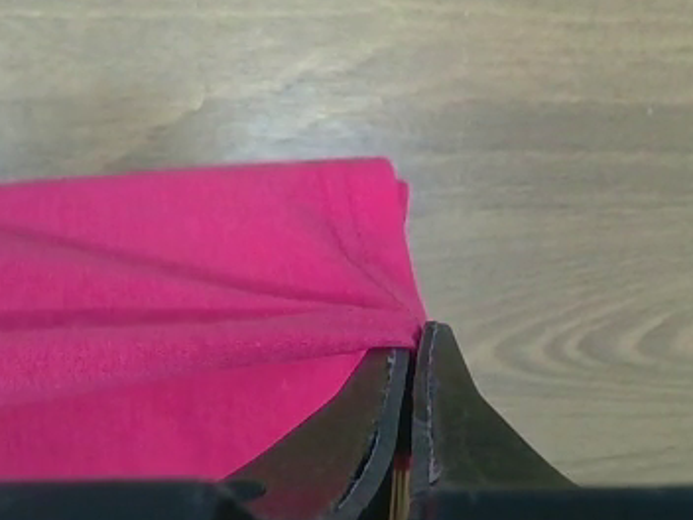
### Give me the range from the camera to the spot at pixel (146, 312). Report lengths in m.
0.179 m

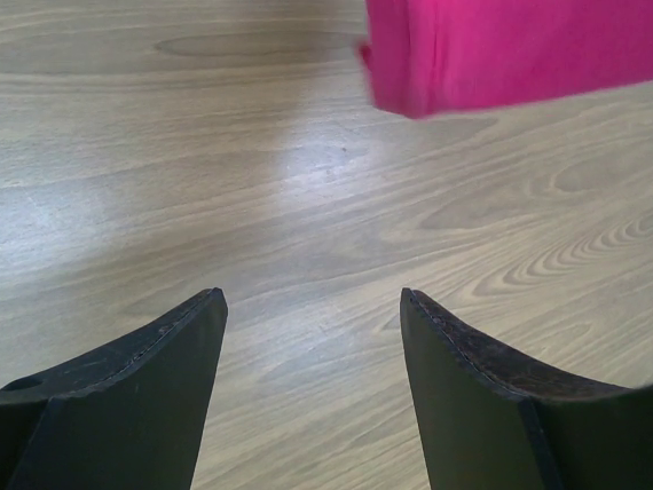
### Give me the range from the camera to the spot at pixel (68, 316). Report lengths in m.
0.245 m

